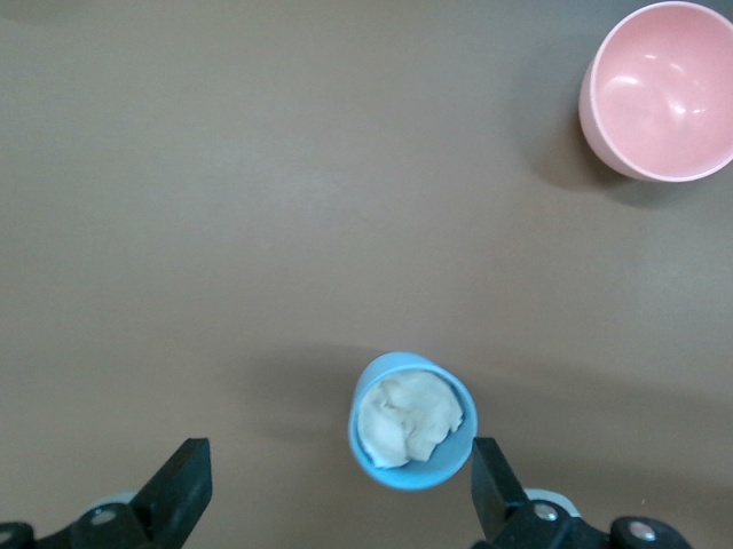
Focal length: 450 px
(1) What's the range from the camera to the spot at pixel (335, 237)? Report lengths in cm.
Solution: 36.8 cm.
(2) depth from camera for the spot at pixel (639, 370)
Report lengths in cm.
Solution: 38.8 cm.
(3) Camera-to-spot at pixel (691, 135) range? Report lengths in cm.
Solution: 36.2 cm.
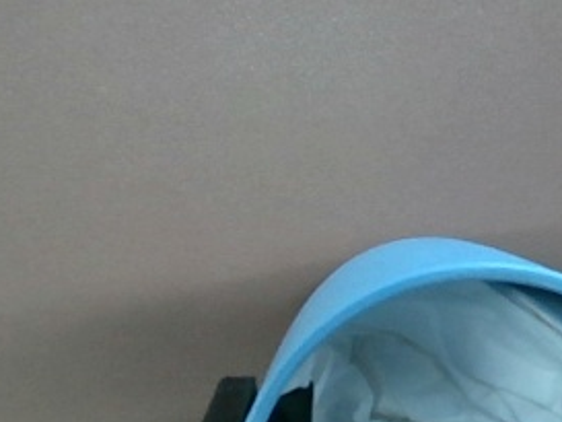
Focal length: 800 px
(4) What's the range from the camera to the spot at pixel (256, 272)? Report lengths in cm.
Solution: 23.2 cm.
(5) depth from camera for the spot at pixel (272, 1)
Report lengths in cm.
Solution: 22.4 cm.
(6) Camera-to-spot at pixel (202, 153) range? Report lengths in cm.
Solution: 23.0 cm.
